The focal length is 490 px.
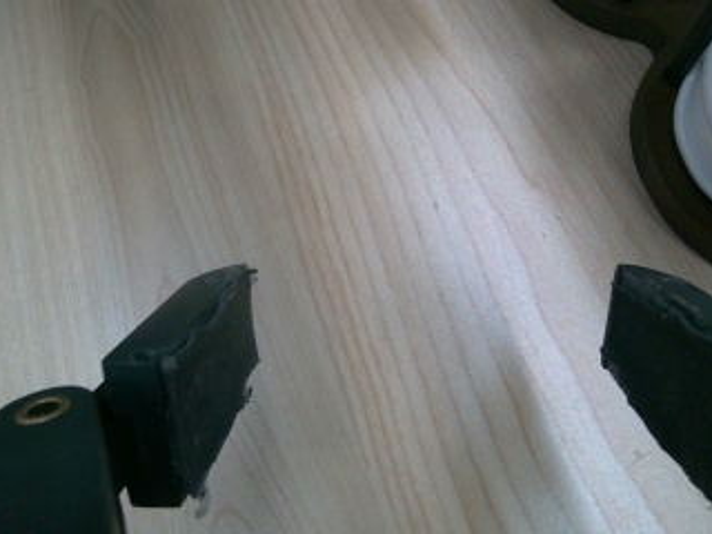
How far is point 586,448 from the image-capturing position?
0.132 metres

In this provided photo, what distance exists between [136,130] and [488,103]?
131mm

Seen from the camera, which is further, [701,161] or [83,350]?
[83,350]

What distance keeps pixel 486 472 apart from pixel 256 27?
18.2 centimetres

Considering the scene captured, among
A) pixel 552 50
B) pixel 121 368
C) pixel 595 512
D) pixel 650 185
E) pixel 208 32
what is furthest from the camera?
pixel 208 32

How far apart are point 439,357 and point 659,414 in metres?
0.075

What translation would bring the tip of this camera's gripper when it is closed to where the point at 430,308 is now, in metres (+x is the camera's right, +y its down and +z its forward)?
(0.007, 0.007, 0.040)

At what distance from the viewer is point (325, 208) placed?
167 millimetres

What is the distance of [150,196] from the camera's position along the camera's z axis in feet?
0.582

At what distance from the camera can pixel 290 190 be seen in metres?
0.171

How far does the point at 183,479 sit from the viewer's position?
2.74 inches

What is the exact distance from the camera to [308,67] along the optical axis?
18.6 cm

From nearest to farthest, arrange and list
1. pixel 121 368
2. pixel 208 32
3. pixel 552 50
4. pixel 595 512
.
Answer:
pixel 121 368, pixel 595 512, pixel 552 50, pixel 208 32

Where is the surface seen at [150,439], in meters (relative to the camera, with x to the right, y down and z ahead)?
(-0.028, 0.023, 0.068)

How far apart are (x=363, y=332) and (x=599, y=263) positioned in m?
0.078

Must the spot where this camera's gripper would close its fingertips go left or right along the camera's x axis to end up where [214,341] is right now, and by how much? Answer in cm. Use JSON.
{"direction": "left", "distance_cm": 3.9}

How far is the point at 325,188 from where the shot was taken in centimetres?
16.9

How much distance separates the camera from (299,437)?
0.145m

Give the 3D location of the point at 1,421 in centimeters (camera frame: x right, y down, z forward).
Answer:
(-4.5, 2.0, 6.4)

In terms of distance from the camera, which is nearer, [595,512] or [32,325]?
[595,512]

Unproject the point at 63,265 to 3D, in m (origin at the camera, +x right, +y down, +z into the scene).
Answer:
(-0.100, 0.000, 0.173)

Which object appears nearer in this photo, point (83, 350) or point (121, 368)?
point (121, 368)

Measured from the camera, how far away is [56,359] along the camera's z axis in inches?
6.41

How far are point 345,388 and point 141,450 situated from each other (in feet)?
0.276

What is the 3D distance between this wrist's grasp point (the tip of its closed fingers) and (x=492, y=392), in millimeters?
49

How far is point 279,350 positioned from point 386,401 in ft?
0.121

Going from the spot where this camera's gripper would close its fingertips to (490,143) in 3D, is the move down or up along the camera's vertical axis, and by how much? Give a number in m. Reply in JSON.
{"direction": "up", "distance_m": 0.050}
